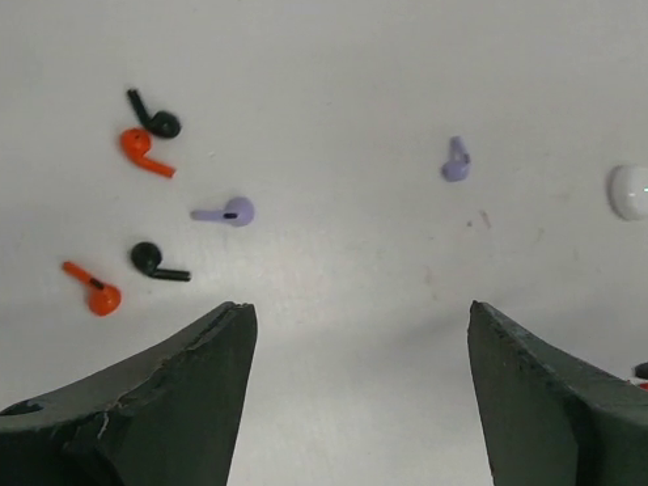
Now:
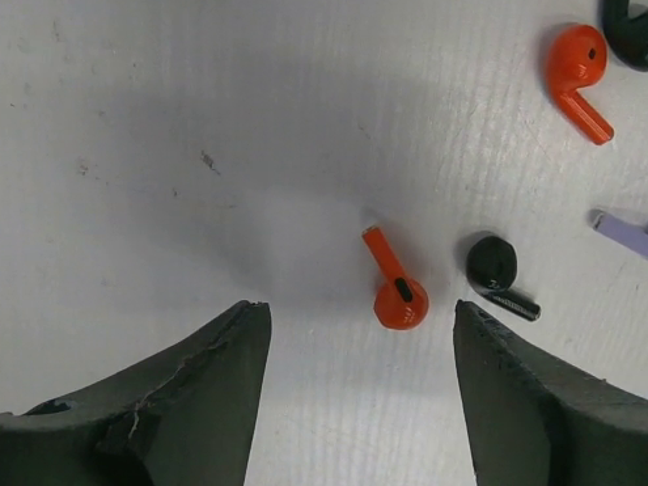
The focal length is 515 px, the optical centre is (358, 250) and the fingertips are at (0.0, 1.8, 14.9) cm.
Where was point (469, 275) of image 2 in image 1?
[137, 268]
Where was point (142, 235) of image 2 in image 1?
out of view
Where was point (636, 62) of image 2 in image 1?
[166, 135]
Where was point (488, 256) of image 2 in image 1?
[144, 254]
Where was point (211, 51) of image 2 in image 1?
out of view
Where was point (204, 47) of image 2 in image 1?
out of view
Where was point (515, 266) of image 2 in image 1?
[161, 254]
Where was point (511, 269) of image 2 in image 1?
[159, 256]
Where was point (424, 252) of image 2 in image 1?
[104, 264]
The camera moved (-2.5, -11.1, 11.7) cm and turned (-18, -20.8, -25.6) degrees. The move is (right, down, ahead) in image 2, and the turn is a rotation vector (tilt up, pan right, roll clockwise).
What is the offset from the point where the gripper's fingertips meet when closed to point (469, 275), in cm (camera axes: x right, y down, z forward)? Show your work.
Same point in image 1: (137, 268)
Lens distortion: small
Corrected for the turn = (137, 268) rotated by (18, 20.8, 25.6) degrees = (374, 55)
Shift in y = 55 − 275 = -220 px
Pixels from centre = 55 − 250 = -195 px
Depth = (focal length × move down − pixels from centre × move ahead) ÷ shift = (515 × (-11.1) − (-195) × 11.7) ÷ (-220) = (-5716.5 − (-2281.5)) ÷ (-220) = -3435 ÷ (-220) = 15.6 cm
Right of the camera = (x − centre x) × depth ÷ focal length = (469 − 358) × 15.6 ÷ 515 = 3.4 cm
Down from the camera = (y − centre y) × depth ÷ focal length = (275 − 250) × 15.6 ÷ 515 = 0.8 cm
Offset = (right, down, depth) − fingertips = (3.4, 0.8, 15.6) − (0.0, 1.8, 14.9) = (3.4, -1.0, 0.7) cm
Between the fingers? maybe
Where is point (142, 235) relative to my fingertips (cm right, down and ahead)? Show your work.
Same point in image 1: out of view, so can't triangulate
Estimated depth ≈ 15.0 cm
Right of the camera = (x − centre x) × depth ÷ focal length = (142 − 358) × 15.0 ÷ 515 = -6.3 cm
Down from the camera = (y − centre y) × depth ÷ focal length = (235 − 250) × 15.0 ÷ 515 = -0.4 cm
Offset = (right, down, depth) − fingertips = (-6.3, -0.4, 15.0) − (0.0, 1.8, 14.9) = (-6.3, -2.2, 0.1) cm
Between the fingers? no
